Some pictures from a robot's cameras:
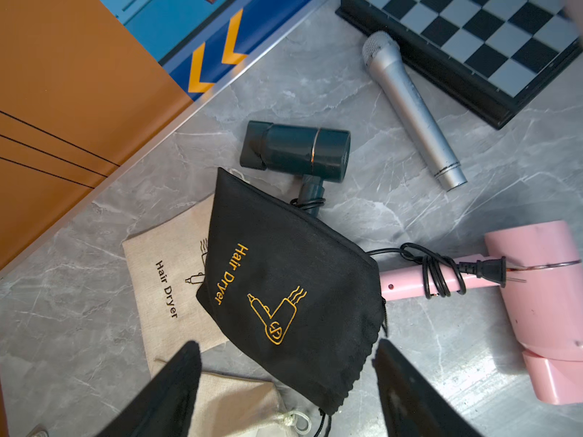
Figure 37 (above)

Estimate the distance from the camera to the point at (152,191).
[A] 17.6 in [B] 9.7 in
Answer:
[A]
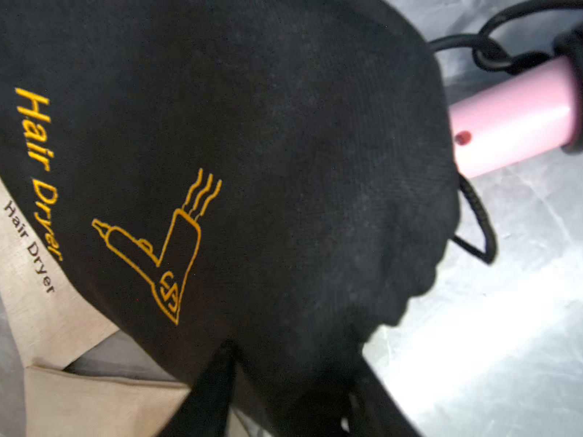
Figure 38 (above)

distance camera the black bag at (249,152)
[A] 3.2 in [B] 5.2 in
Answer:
[A]
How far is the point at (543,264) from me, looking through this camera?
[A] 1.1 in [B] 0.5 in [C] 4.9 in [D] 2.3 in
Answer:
[C]
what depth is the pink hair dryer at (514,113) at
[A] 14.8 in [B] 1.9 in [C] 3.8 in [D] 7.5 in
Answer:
[C]
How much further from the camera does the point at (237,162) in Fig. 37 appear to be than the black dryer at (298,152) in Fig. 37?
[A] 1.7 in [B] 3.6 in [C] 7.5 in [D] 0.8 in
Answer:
[B]
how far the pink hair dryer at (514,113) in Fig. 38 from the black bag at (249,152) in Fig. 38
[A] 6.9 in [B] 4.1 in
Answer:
[B]
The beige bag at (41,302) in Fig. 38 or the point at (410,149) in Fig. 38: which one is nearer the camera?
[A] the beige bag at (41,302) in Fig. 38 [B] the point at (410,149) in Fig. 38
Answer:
[B]
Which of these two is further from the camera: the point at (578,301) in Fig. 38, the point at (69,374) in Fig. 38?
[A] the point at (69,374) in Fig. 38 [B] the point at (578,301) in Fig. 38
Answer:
[A]
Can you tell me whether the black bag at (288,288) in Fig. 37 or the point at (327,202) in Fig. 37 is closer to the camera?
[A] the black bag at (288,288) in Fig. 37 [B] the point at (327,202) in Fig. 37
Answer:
[A]
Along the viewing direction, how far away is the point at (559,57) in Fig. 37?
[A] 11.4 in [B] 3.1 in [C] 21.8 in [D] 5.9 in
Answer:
[A]
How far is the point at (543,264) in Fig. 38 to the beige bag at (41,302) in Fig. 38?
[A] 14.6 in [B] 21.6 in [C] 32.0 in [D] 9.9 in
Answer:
[A]
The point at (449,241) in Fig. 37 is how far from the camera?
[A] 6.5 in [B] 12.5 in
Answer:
[B]
